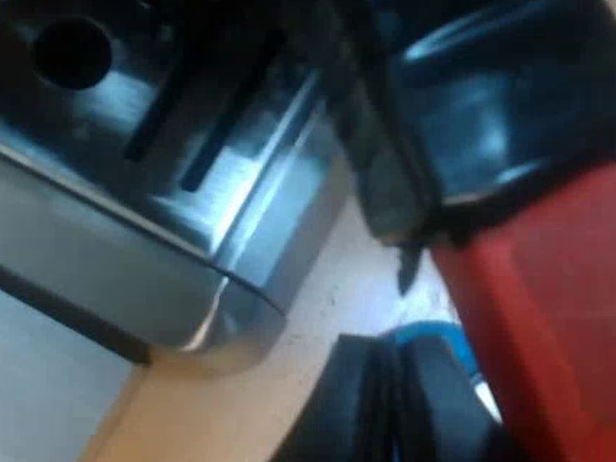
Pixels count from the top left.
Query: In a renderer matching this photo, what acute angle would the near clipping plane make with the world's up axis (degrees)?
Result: 79 deg
